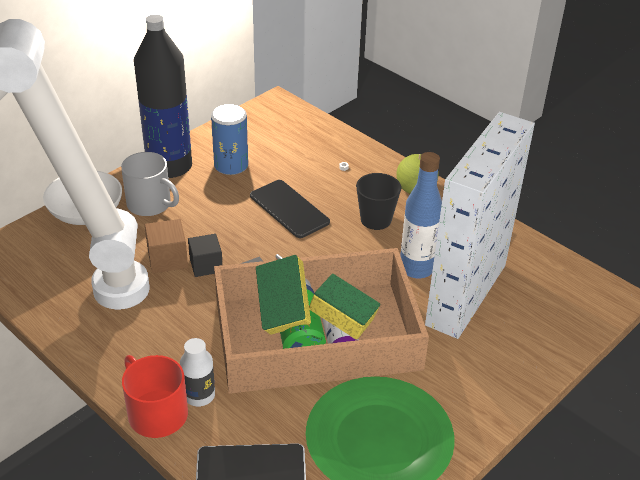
Euclidean the block at [204, 254]–the mug at [154, 386]: 0.3 m
depth reading for the cup at [377, 190]: 1.7 m
spatial distance the sponge at [282, 294] to the cup at [377, 190]: 0.4 m
distance camera to the block at [204, 254]: 1.6 m
Euclidean pixel [224, 93]–pixel [458, 205]: 0.9 m
pixel [458, 205] depth estimate: 1.3 m
